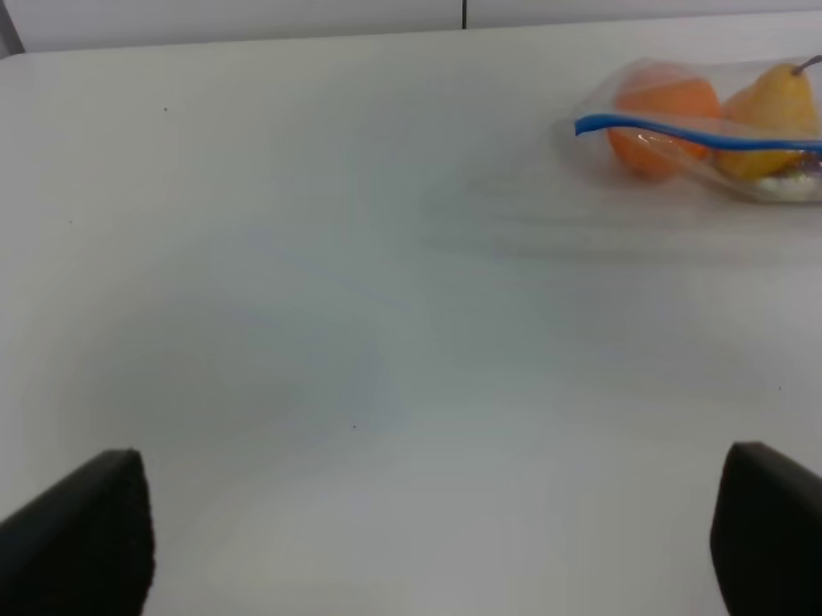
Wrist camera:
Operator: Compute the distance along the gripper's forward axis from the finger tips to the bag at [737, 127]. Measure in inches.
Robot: 13.2 in
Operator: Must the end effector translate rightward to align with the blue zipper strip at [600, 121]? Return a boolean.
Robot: true
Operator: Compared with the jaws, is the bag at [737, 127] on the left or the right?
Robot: right
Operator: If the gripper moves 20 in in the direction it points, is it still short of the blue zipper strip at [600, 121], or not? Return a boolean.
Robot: false
